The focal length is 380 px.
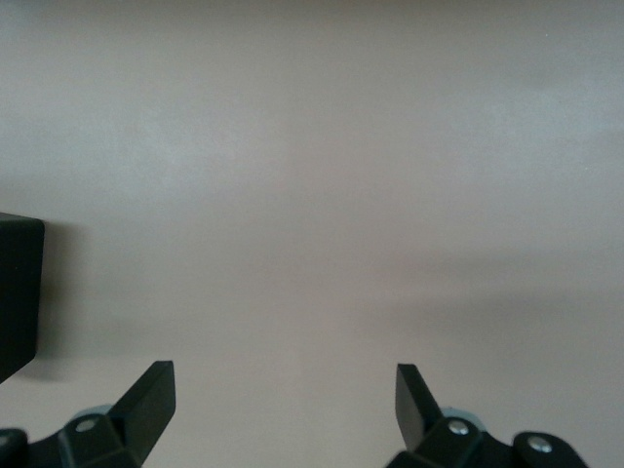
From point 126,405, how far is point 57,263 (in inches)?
22.14

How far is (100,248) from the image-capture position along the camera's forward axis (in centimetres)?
56.6

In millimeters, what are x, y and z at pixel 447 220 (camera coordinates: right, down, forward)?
(194, -21, 550)

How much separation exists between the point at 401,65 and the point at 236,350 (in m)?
0.484

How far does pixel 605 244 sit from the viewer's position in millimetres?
547

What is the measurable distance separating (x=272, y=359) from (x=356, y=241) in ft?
0.727

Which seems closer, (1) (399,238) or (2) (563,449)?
(2) (563,449)

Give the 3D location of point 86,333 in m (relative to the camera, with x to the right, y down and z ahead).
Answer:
(-0.354, 0.153, 0.581)

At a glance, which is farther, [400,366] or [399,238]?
[399,238]

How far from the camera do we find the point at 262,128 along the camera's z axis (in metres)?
0.543

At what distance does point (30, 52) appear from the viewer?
0.540 m

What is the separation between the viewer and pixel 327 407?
0.583m

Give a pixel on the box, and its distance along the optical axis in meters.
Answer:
(20, 292), 0.503 meters

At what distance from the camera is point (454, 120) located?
0.536m

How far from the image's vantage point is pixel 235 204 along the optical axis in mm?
555

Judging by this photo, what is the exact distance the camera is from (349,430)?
58.6 cm

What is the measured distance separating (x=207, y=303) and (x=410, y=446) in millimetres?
486
